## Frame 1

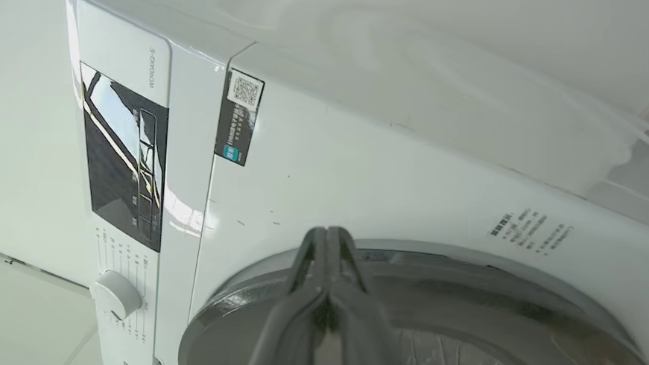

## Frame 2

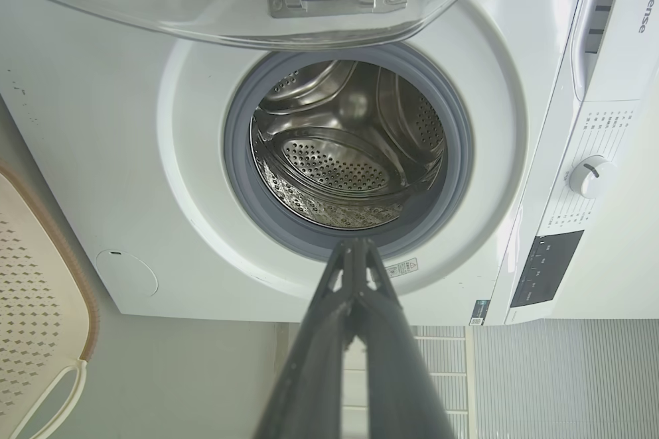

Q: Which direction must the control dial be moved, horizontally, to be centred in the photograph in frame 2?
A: left
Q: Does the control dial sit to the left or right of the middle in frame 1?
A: left
